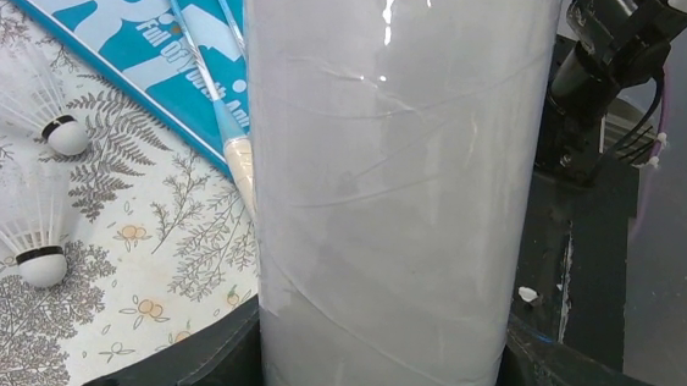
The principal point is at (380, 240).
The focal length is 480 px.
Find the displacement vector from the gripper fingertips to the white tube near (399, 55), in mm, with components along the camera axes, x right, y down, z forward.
(4, -45, -80)
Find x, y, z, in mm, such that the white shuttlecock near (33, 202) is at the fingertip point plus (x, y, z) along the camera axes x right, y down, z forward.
(-251, -46, 194)
